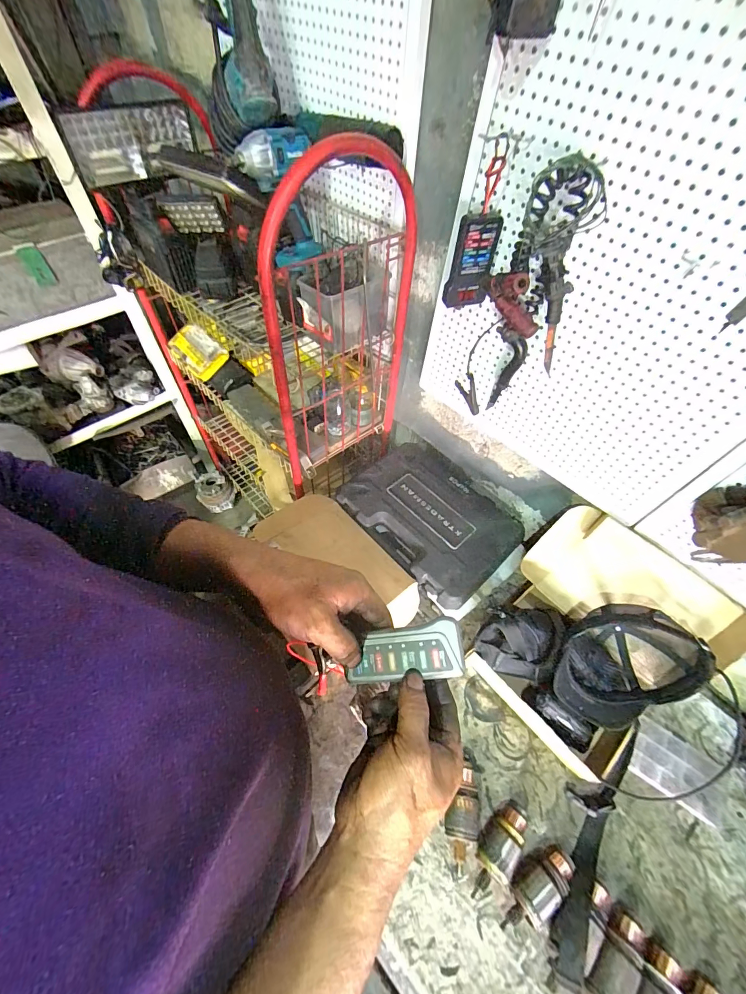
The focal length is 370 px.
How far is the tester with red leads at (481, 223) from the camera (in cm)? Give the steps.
Opposite edges: (504, 133), (461, 308)
Physical size ~ 25.6 cm
Apparent size = sqrt((504 - 461)**2 + (308 - 133)**2) = 180 px
Depth = focal length * physical size / apparent size = 370 * 25.6 / 180 = 52.6 cm
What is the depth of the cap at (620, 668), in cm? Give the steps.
Opposite edges: (554, 670), (716, 670)
Physical size ~ 29.0 cm
Apparent size = 716 - 554 = 162 px
Depth = focal length * physical size / apparent size = 370 * 29.0 / 162 = 66.2 cm
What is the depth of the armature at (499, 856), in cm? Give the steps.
Opposite edges: (504, 803), (485, 895)
Physical size ~ 14.5 cm
Apparent size = sqrt((504 - 485)**2 + (895 - 803)**2) = 94 px
Depth = focal length * physical size / apparent size = 370 * 14.5 / 94 = 57.1 cm
